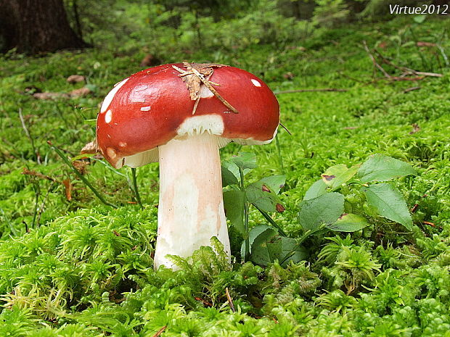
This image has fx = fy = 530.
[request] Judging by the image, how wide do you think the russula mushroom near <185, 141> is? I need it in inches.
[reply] 3.4 in
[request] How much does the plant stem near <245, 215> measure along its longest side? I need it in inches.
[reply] 1.7 in
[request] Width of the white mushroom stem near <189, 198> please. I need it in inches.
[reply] 1.1 in
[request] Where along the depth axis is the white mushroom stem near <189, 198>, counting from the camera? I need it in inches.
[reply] 9.4 in
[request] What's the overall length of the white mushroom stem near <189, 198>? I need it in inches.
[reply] 2.4 in
